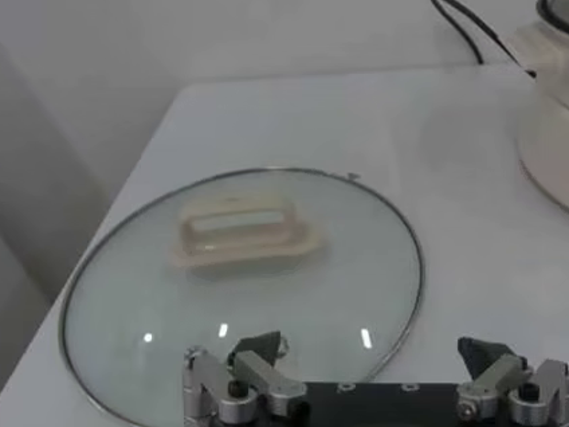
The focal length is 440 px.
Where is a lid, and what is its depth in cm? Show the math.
Position in the image: (266, 251)
Endpoints: (62, 346), (416, 241)
Span in pixels = √((416 − 62)² + (346 − 241)²) = 369 px
Actual span ≈ 27.6 cm
Depth = focal length × actual span / span in pixels = 440 × 27.6 / 369 = 32.9 cm
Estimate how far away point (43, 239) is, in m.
0.79
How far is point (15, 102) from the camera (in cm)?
63.4
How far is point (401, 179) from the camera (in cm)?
45.3
